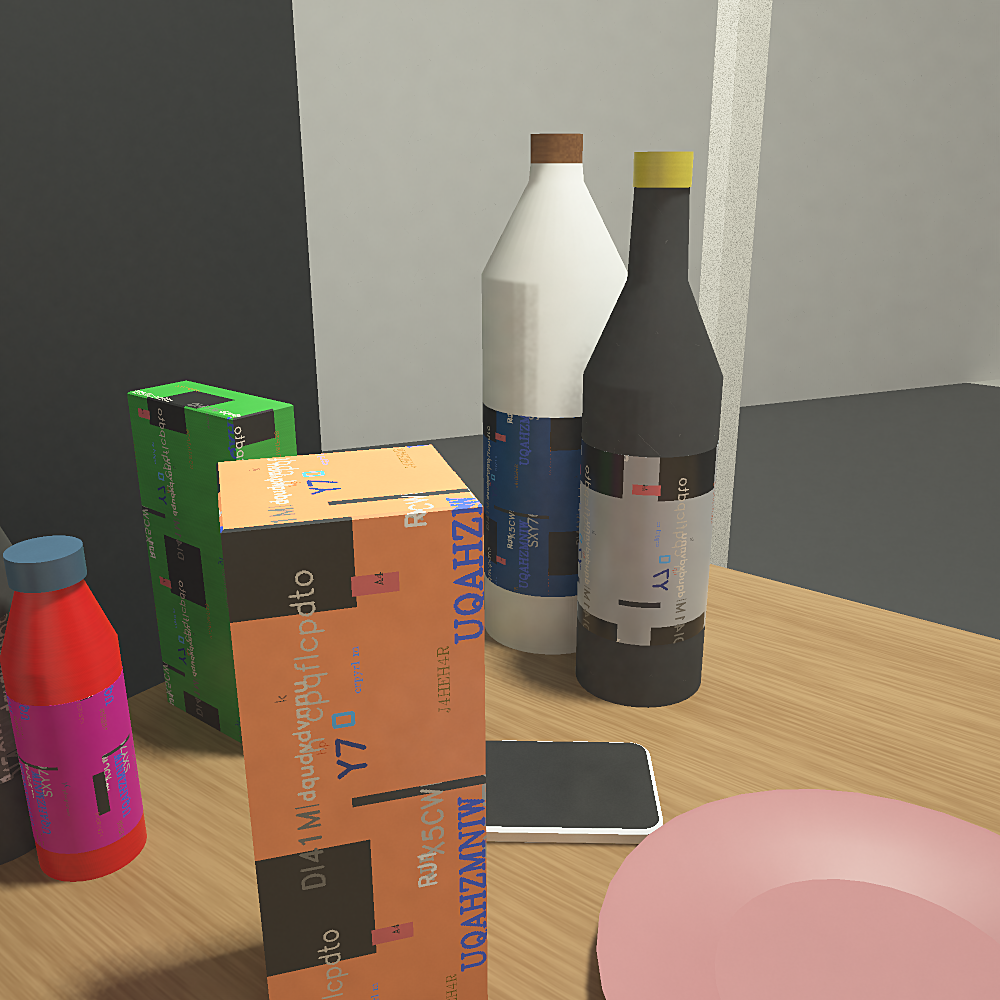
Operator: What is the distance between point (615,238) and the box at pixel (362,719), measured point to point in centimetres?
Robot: 348.6
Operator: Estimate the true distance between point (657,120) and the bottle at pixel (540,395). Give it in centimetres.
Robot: 326.7
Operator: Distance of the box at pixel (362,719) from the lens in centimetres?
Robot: 29.8
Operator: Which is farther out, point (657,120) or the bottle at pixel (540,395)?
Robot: point (657,120)
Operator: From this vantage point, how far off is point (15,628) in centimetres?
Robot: 39.6
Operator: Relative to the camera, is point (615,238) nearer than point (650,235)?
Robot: no
